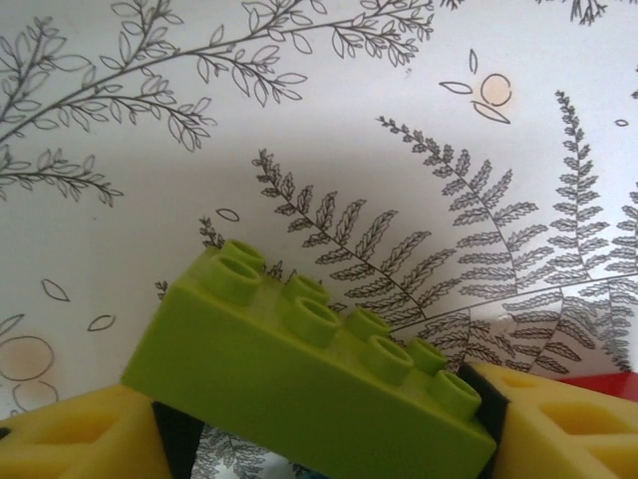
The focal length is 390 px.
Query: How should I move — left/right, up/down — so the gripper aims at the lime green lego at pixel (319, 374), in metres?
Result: 0.002 m to the left, 0.024 m up
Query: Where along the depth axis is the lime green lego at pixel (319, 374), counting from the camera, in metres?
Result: Approximately 0.064 m
